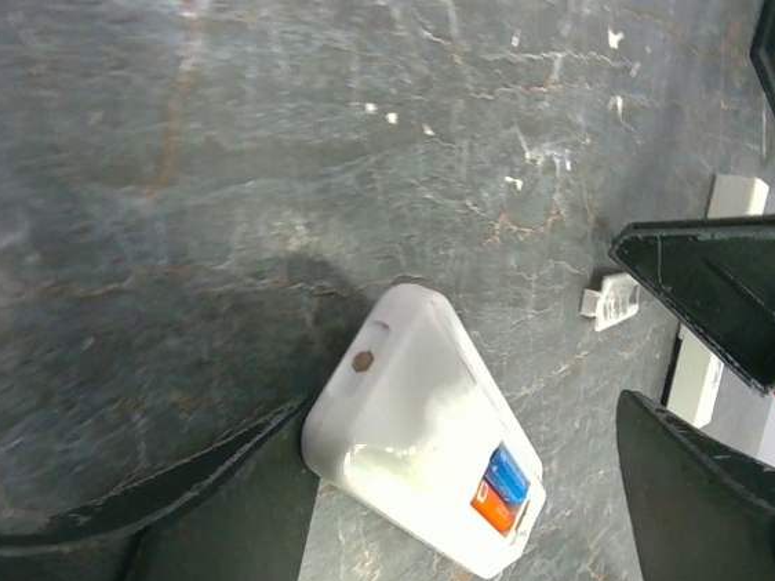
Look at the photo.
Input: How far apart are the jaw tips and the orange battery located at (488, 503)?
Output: 3.8 cm.
